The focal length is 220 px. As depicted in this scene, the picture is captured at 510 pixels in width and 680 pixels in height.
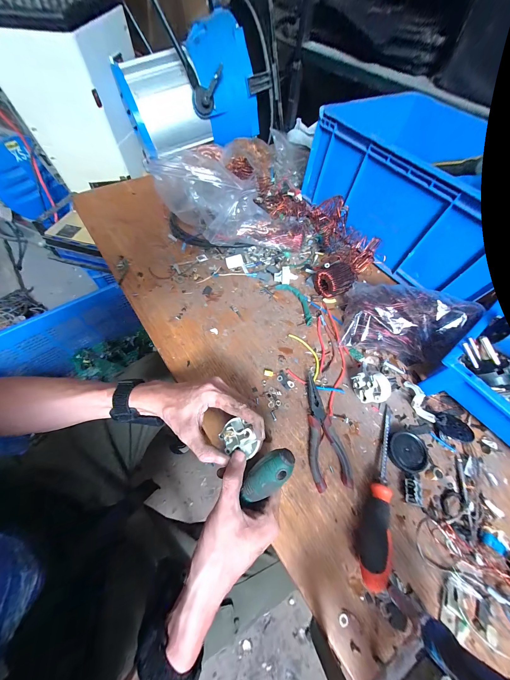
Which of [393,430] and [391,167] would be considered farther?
[391,167]

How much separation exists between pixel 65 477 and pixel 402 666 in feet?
1.66

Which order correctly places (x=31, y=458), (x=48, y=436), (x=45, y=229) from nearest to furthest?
(x=31, y=458) < (x=48, y=436) < (x=45, y=229)

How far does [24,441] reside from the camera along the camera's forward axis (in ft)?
1.41

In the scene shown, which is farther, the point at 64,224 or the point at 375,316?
the point at 64,224

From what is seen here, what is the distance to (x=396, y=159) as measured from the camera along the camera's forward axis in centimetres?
39.3

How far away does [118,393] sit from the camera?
304 millimetres

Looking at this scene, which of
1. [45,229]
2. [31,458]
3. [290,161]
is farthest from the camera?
[45,229]

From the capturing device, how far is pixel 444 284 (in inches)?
16.66

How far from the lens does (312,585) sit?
25.9cm

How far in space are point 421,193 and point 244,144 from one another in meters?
0.39

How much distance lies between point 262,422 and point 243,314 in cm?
22.1

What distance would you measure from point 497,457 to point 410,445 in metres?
0.14

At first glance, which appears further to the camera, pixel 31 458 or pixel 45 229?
pixel 45 229

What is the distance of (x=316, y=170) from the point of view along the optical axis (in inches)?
20.56

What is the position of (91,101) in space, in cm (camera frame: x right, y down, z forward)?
(-57.0, -83.3, 78.5)

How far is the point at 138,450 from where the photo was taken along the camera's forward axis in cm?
47.8

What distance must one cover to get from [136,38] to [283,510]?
1.65 meters

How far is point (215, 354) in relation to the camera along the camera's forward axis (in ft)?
1.28

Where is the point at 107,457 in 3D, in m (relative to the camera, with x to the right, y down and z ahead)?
(-0.296, 0.236, 0.452)

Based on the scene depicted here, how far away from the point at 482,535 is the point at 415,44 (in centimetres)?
111.2

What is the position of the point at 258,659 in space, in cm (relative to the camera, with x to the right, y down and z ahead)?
(1.1, 96.0, 67.5)

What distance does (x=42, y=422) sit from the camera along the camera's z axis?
0.30 metres
